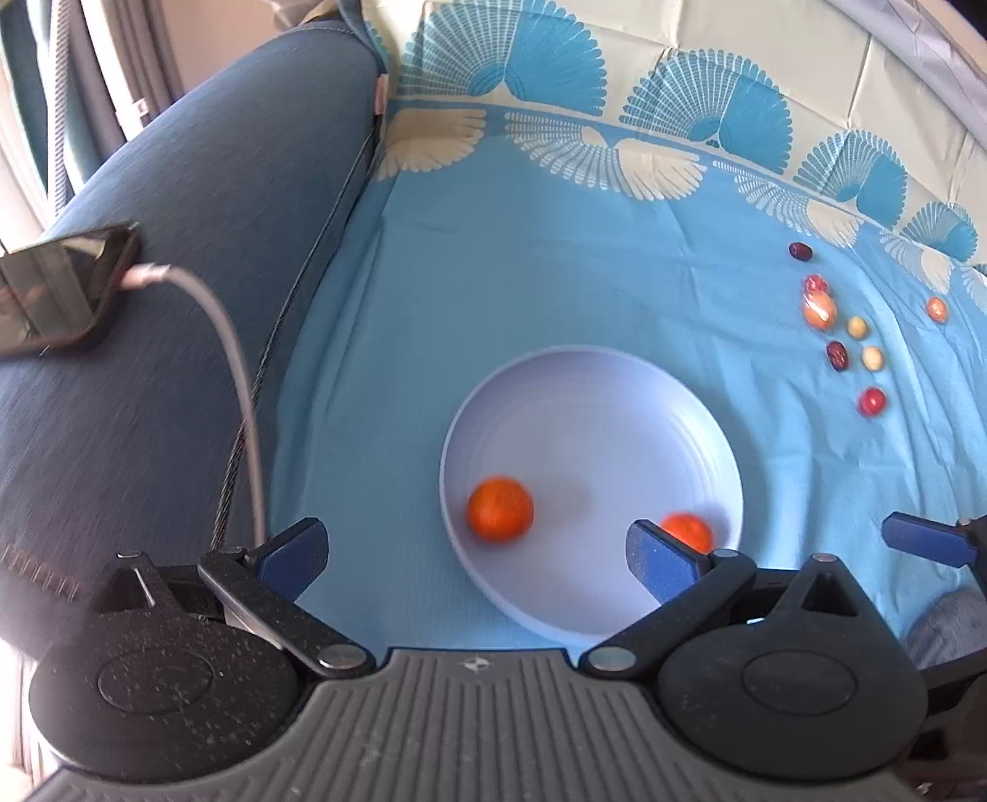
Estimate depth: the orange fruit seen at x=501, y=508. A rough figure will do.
25 cm from the camera.
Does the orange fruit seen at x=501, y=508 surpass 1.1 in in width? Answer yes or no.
Yes.
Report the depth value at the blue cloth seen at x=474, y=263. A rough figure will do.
Somewhere near 39 cm.
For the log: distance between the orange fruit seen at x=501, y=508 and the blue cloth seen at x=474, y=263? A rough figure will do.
Looks like 23 cm.
